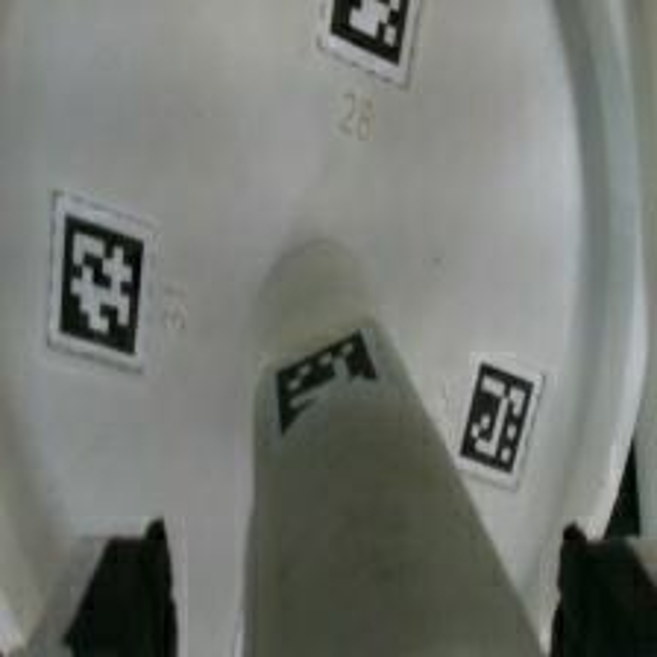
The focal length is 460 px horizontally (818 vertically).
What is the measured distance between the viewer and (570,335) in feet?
0.503

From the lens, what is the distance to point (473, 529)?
0.064 m

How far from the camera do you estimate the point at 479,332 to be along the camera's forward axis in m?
0.149

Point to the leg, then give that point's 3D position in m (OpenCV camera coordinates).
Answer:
(368, 470), at (0.005, 0.012, 0.067)

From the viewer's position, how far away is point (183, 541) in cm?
14.8

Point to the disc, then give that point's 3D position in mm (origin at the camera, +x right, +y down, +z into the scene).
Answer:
(206,177), at (-34, -22, 126)

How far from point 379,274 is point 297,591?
0.086m

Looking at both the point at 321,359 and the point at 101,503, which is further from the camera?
the point at 101,503

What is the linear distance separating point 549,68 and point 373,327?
0.073 m

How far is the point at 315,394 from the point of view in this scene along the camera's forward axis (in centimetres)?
9.3

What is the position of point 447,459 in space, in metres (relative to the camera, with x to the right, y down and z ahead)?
(0.019, 0.013, 0.077)

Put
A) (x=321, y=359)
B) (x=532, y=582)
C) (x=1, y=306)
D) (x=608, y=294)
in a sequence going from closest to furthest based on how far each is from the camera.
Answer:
(x=321, y=359) → (x=1, y=306) → (x=608, y=294) → (x=532, y=582)

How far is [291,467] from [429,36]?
0.084m

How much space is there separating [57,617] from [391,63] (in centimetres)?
10.4

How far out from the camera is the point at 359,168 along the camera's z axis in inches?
5.19

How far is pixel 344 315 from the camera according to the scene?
11.3cm

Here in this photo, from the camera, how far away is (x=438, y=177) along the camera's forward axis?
0.136m

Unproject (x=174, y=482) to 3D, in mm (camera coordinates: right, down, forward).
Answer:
(-49, 28, 143)

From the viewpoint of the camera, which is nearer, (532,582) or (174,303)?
(174,303)
